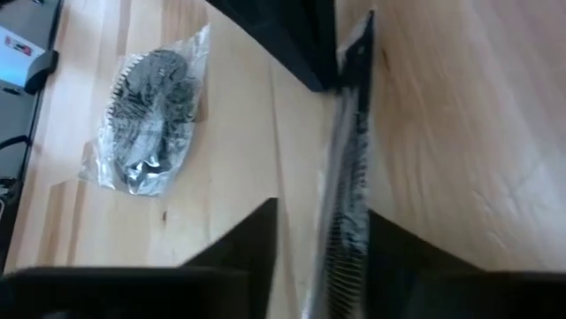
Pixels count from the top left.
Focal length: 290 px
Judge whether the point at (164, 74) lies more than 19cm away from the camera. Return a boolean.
false
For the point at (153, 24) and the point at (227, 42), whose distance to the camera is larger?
The farther one is the point at (153, 24).
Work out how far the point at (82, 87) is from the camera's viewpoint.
The point at (82, 87) sits about 22.5cm away.
